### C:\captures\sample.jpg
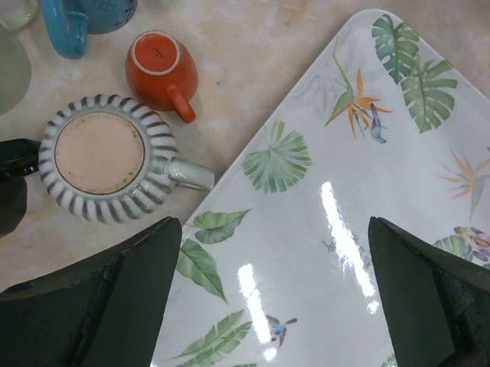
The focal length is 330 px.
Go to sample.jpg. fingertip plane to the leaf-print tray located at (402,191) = 14.1 centimetres.
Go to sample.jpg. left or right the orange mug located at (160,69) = Left.
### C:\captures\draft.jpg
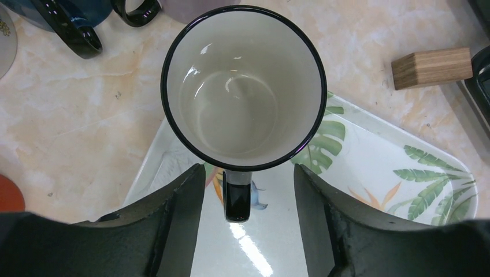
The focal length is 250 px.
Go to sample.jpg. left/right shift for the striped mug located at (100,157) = 12.1 centimetres to the left.
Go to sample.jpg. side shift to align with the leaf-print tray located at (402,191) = 13.9 centimetres to the right.
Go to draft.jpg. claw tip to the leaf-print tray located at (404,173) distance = 18.7 centimetres.
